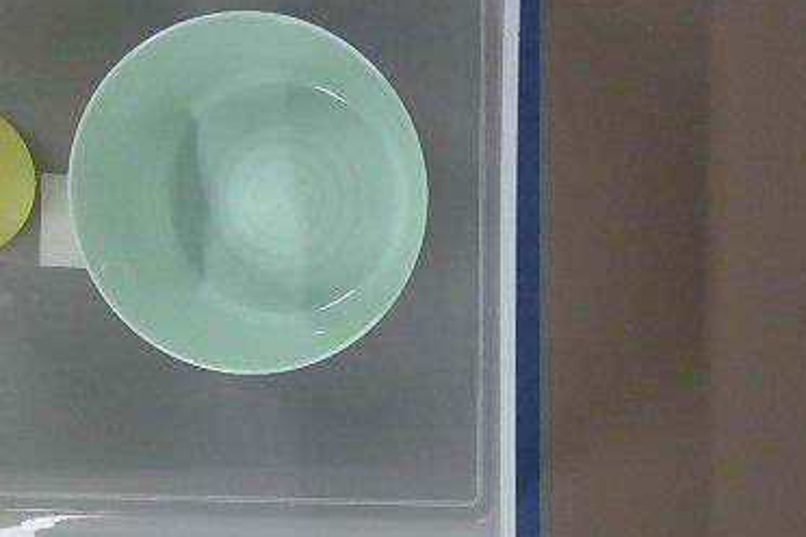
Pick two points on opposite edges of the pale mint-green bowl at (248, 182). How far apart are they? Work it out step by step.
Actual size ≈ 12.1 cm
Edge pixels: (248, 11), (248, 373)
Apparent size = 373 − 11 = 362 px
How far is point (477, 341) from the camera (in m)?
0.39
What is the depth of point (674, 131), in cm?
37.8
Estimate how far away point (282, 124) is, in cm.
37.8
